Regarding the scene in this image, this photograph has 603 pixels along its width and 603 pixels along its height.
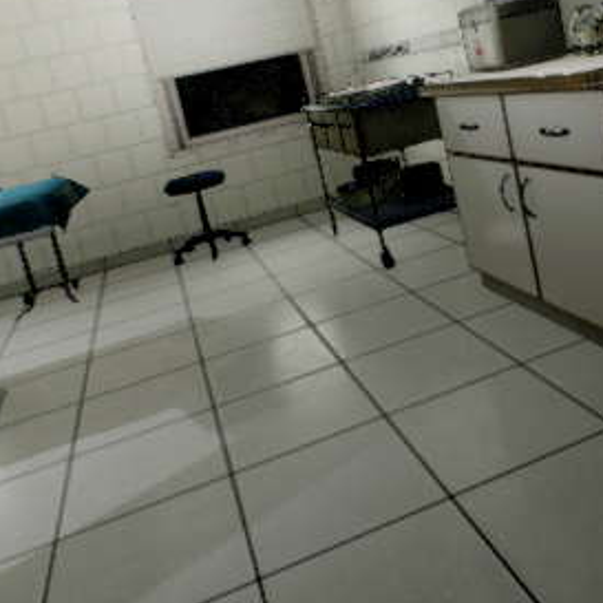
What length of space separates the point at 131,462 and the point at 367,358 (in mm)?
901

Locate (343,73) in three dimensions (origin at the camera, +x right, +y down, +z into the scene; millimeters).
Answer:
(347, -1864, 5487)

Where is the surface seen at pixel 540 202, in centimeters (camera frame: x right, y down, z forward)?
(83, -35, 237)

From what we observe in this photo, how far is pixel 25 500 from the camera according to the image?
8.19ft

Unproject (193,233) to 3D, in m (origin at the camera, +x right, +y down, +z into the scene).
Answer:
(-0.81, -0.58, 5.56)

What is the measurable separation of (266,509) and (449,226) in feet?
8.67

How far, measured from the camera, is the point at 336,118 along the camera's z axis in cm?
385

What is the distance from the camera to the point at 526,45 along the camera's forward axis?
2.50 metres

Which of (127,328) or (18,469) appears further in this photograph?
(127,328)

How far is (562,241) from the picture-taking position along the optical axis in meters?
2.32

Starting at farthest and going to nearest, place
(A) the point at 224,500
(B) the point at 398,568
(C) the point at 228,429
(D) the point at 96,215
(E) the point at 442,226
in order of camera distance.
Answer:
(D) the point at 96,215
(E) the point at 442,226
(C) the point at 228,429
(A) the point at 224,500
(B) the point at 398,568

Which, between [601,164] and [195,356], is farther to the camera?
[195,356]

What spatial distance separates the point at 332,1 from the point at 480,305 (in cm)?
338

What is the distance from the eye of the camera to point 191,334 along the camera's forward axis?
3.61 metres

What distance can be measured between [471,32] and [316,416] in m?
1.64

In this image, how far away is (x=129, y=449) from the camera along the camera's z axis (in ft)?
8.64

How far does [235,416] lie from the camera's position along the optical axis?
265 cm

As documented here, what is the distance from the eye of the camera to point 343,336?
121 inches

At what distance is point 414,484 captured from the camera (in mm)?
1985

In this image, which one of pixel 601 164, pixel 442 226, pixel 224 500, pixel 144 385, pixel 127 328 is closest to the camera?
pixel 601 164

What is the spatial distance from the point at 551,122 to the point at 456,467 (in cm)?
107

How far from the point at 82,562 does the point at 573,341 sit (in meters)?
1.65

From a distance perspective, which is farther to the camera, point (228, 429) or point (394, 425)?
point (228, 429)
